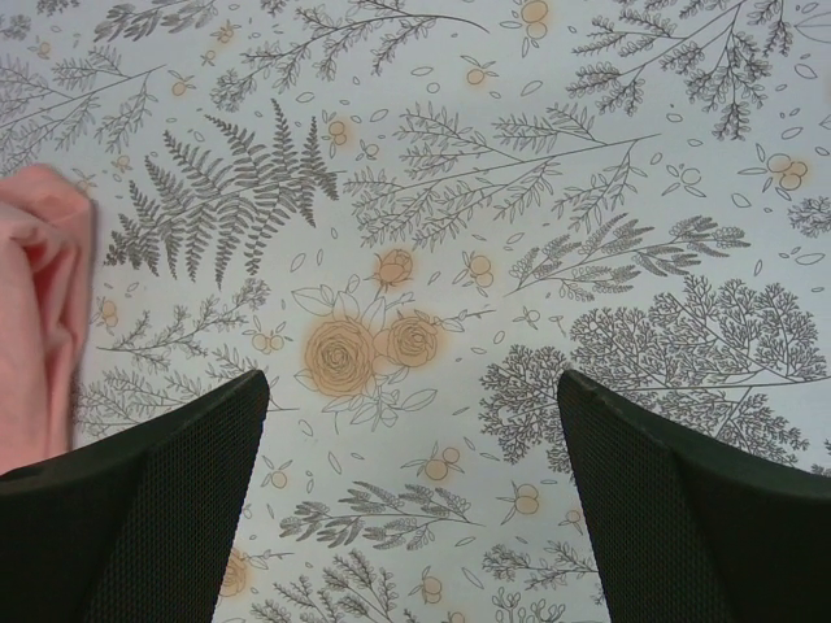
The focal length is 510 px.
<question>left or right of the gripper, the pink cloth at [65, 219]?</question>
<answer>Left.</answer>
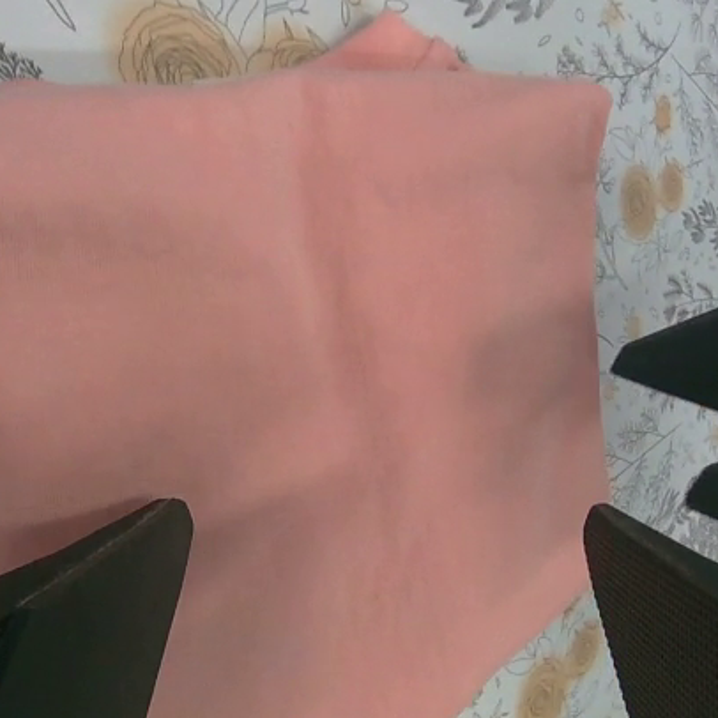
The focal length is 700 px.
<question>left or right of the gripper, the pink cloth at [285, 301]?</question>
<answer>Left.</answer>
